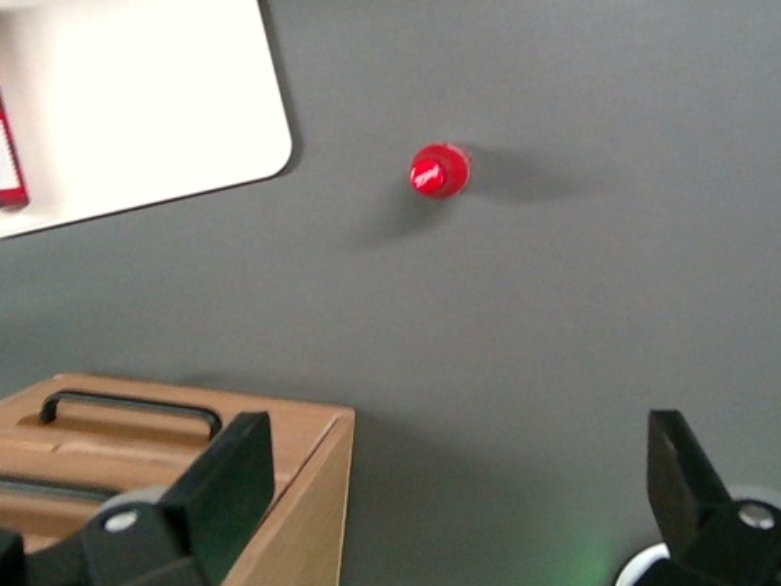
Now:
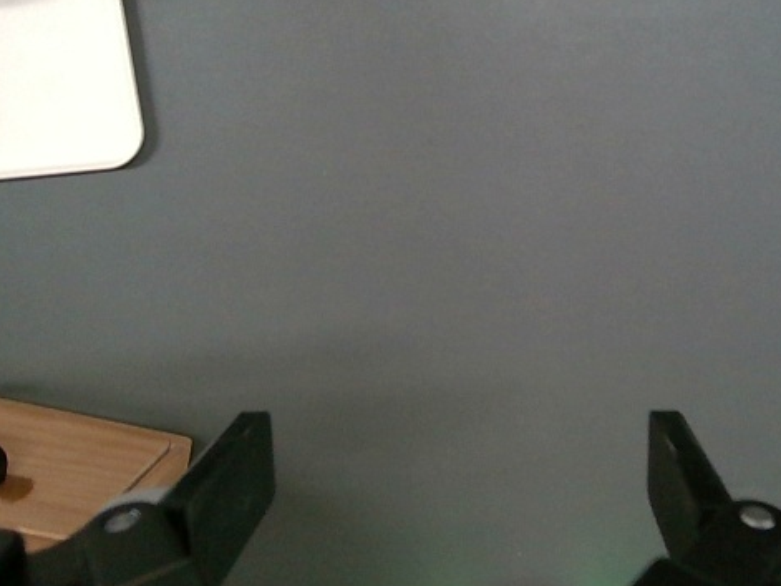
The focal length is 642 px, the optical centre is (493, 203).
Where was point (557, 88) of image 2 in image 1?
[643, 60]
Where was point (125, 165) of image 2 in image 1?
[278, 173]
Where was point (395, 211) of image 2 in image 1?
[512, 186]
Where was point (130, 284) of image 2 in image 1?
[291, 276]
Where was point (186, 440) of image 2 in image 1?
[350, 410]
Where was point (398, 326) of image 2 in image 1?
[526, 288]
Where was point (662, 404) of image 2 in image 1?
[773, 336]
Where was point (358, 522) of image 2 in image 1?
[508, 472]
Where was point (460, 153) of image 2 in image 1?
[563, 128]
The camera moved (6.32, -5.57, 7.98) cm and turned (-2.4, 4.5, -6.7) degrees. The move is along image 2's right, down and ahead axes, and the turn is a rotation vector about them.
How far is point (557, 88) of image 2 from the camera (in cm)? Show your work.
In image 1: (643, 60)
Lens distortion: small
Without the rotation = (643, 60) rotated by (2.4, -4.5, 6.7) degrees = (609, 50)
Shift in x = 609 - 557 = 52 px
Pixels from centre = 609 - 493 = 116 px
Depth = (focal length * move right - pixels from centre * move ahead) / shift = (642 * 6.32 - 116 * 7.98) / 52 = (4057.44 - 925.68) / 52 = 3131.76 / 52 = 60.2 cm
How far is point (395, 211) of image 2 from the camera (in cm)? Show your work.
In image 1: (512, 186)
Lens distortion: small
Without the rotation = (512, 186) rotated by (2.4, -4.5, 6.7) degrees = (465, 158)
Shift in x = 465 - 395 = 70 px
Pixels from centre = 465 - 493 = -28 px
Depth = (focal length * move right - pixels from centre * move ahead) / shift = (642 * 6.32 - (-28) * 7.98) / 70 = (4057.44 - (-223.44)) / 70 = 4280.88 / 70 = 61.2 cm
